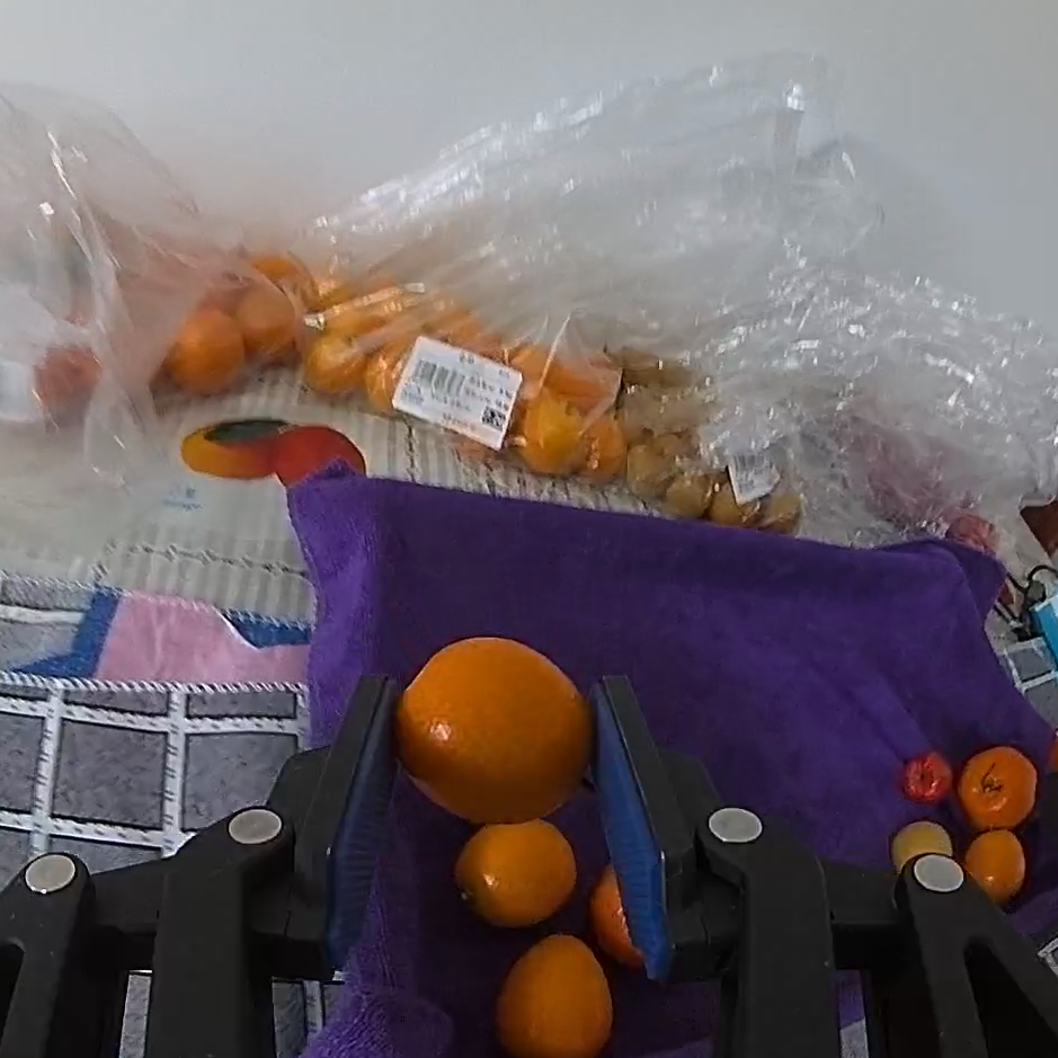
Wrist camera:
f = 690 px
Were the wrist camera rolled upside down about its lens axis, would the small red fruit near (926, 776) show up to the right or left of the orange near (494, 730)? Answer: left
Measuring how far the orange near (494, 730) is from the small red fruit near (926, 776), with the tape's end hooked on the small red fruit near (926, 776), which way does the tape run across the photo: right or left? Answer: left
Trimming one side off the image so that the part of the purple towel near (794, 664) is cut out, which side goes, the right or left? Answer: right
